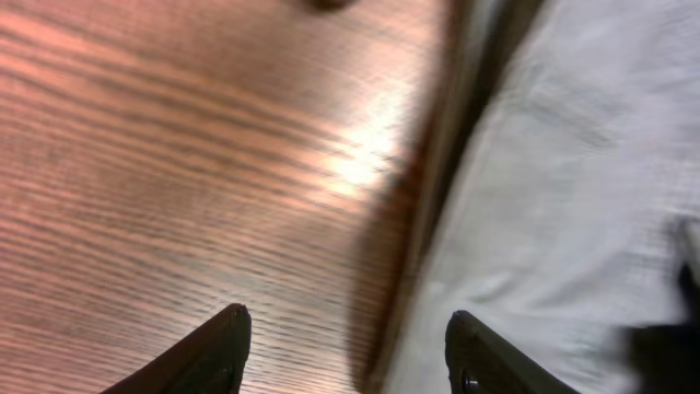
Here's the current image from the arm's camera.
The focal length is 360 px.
Exercise: find the lateral displacement from the fingertips to the grey cloth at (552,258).
Right: 3.7 inches

With 5 inches more along my pointing direction, would I still be short of the grey cloth? Reply YES or NO.
NO

